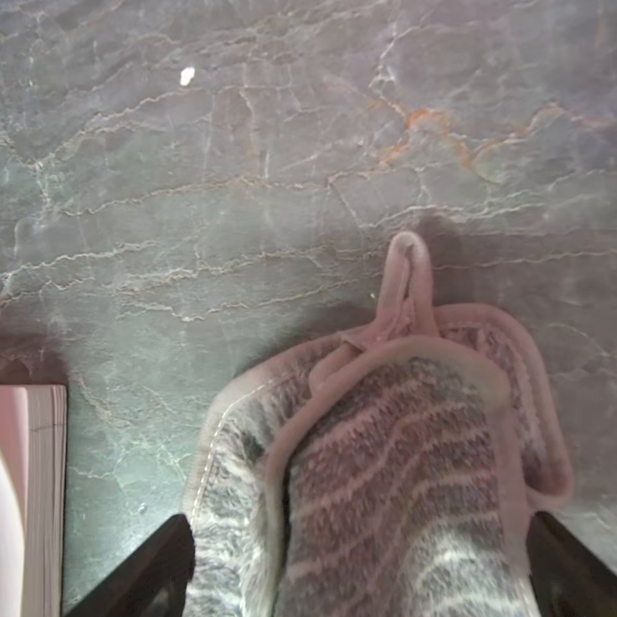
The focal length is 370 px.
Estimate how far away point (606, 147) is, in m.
0.141
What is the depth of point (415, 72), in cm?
14.6
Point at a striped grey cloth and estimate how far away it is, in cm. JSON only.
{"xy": [379, 460], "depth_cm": 11.0}
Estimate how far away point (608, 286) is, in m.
0.139
